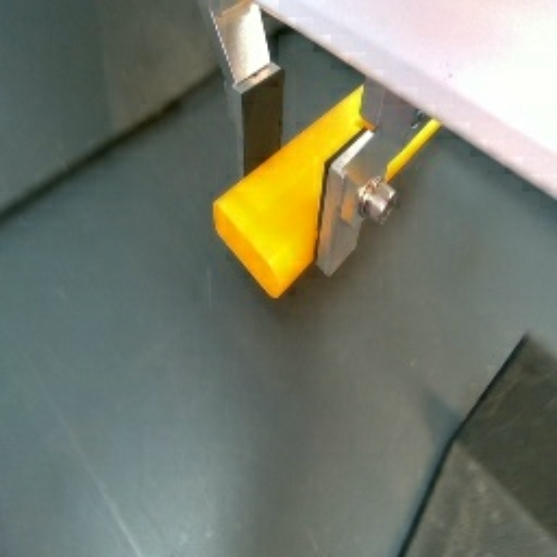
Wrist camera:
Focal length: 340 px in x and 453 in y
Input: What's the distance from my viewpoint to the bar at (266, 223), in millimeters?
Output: The bar at (266, 223) sits about 146 mm away.
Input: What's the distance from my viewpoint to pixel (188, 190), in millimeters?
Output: Pixel (188, 190) sits about 192 mm away.
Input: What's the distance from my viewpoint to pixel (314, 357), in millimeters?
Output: Pixel (314, 357) sits about 153 mm away.
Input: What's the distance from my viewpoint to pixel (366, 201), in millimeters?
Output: Pixel (366, 201) sits about 115 mm away.
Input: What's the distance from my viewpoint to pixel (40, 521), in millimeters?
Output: Pixel (40, 521) sits about 119 mm away.
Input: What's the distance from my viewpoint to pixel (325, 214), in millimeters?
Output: Pixel (325, 214) sits about 127 mm away.
